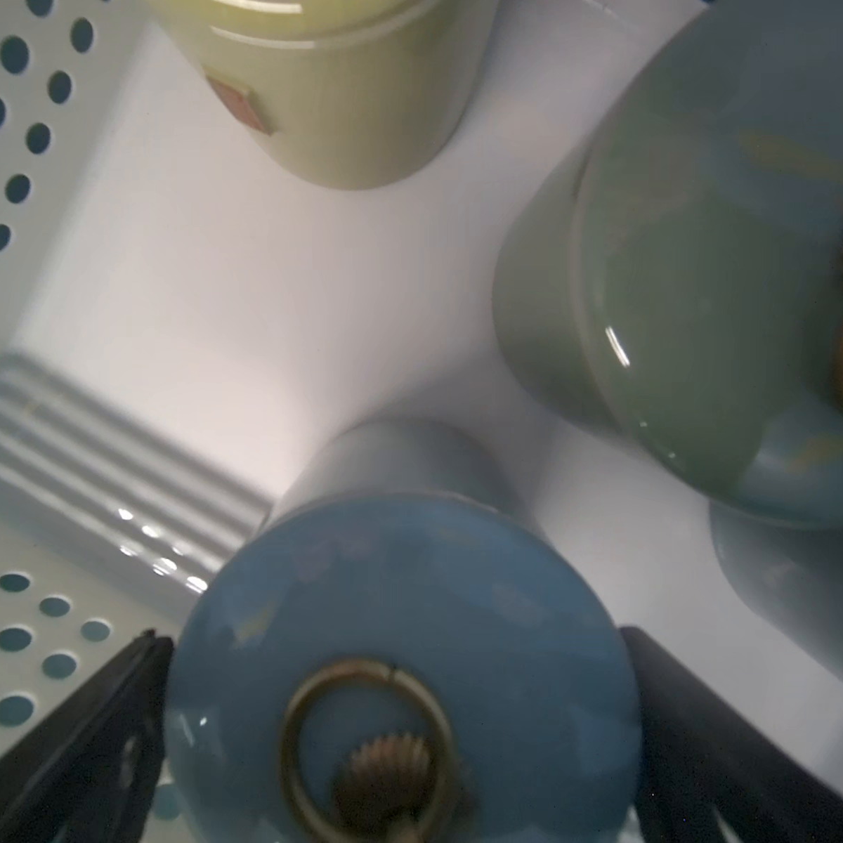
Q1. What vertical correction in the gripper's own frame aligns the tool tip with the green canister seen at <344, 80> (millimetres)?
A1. It's 98 mm up in the gripper's frame.

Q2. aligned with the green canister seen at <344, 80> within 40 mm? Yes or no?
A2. No

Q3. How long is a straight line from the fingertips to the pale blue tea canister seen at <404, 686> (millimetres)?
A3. approx 33 mm

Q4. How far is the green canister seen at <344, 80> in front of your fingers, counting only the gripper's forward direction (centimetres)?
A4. Looks like 3.8 cm.

